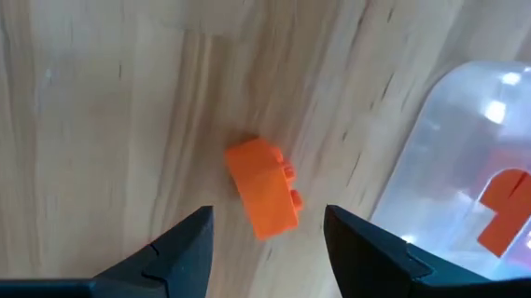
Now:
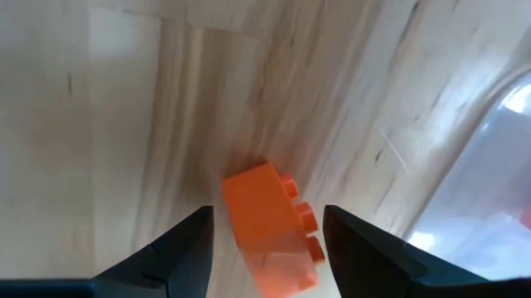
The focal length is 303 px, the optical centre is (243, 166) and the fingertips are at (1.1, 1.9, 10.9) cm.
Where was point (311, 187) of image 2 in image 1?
[294, 159]
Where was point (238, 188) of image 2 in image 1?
[237, 156]
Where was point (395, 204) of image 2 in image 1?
[363, 178]
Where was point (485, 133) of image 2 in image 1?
[427, 120]
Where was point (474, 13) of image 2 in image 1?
[404, 25]
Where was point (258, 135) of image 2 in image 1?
[252, 115]
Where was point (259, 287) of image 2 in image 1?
[253, 222]
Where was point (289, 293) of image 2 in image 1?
[278, 230]
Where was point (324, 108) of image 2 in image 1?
[299, 96]
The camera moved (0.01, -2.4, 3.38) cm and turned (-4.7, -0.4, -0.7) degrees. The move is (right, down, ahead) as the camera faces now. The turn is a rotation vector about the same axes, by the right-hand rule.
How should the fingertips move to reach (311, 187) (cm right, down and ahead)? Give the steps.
In image 1: (294, 159)
Lens distortion: small
Without the rotation = (294, 159) rotated by (4.7, 0.4, 0.7) degrees = (297, 135)
Shift in y = 135 - 187 = -52 px
Pixels from centre = 135 - 166 = -31 px
Depth = (focal length * move down - pixels from centre * move ahead) / shift = (303 * (-2.4) - (-31) * 3.38) / (-52) = (-727.2 - (-104.78)) / (-52) = -622.42 / (-52) = 12.0 cm
Right of the camera = (x - centre x) * depth / focal length = (311 - 243) * 12.0 / 303 = 2.7 cm
Down from the camera = (y - centre y) * depth / focal length = (187 - 166) * 12.0 / 303 = 0.8 cm
From the fingertips = (right, down, depth) - fingertips = (2.7, 0.8, 12.0) - (1.1, 1.9, 10.9) = (1.6, -1.1, 1.1) cm
Would the fingertips close on that exact spot? maybe
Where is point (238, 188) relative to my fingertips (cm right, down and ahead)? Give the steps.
In image 1: (237, 156)
Lens distortion: small
Without the rotation = (237, 156) rotated by (4.7, 0.4, 0.7) degrees = (239, 131)
Shift in y = 131 - 188 = -57 px
Pixels from centre = 131 - 166 = -35 px
Depth = (focal length * move down - pixels from centre * move ahead) / shift = (303 * (-2.4) - (-35) * 3.38) / (-57) = (-727.2 - (-118.3)) / (-57) = -608.9 / (-57) = 10.7 cm
Right of the camera = (x - centre x) * depth / focal length = (238 - 243) * 10.7 / 303 = -0.2 cm
Down from the camera = (y - centre y) * depth / focal length = (188 - 166) * 10.7 / 303 = 0.8 cm
From the fingertips = (right, down, depth) - fingertips = (-0.2, 0.8, 10.7) - (1.1, 1.9, 10.9) = (-1.3, -1.1, -0.2) cm
Would the fingertips close on that exact spot? maybe
